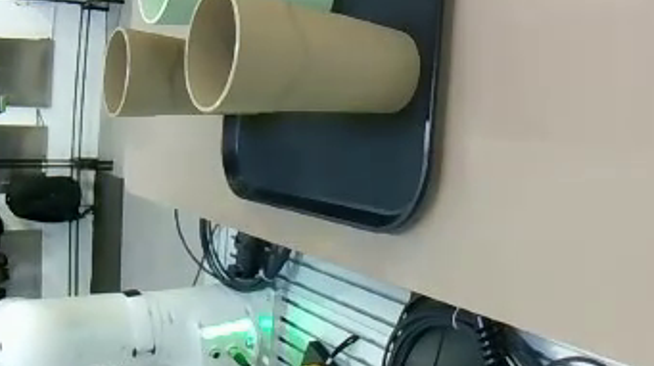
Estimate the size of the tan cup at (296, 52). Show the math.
Actual size ≈ 16.9 cm
Edge pixels: (188, 47), (418, 59)
Size in the image = √((418 − 188)² + (59 − 47)²) = 230 px
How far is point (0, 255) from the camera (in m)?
3.848
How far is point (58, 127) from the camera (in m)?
4.151
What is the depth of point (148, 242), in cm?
364.5
